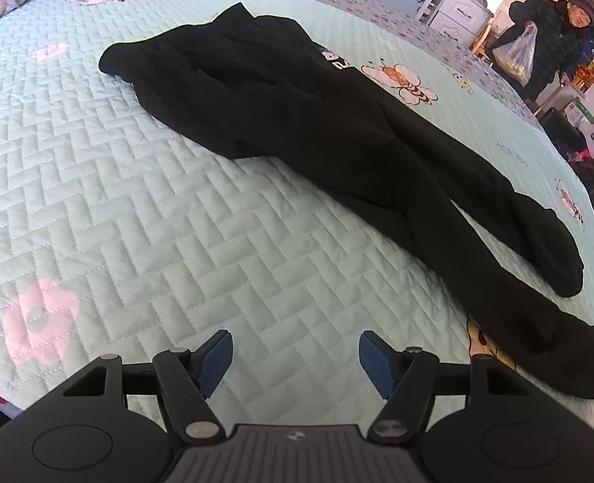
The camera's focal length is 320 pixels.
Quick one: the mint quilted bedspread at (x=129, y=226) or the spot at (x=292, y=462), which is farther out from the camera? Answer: The mint quilted bedspread at (x=129, y=226) is more distant.
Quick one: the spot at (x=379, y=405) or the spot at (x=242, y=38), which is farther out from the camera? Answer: The spot at (x=242, y=38) is more distant.
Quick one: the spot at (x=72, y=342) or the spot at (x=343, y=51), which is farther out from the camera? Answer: The spot at (x=343, y=51) is more distant.
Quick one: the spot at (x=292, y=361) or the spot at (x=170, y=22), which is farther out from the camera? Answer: The spot at (x=170, y=22) is more distant.
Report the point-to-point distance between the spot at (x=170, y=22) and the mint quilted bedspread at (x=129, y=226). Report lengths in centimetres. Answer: About 36.0 centimeters, straight-line.
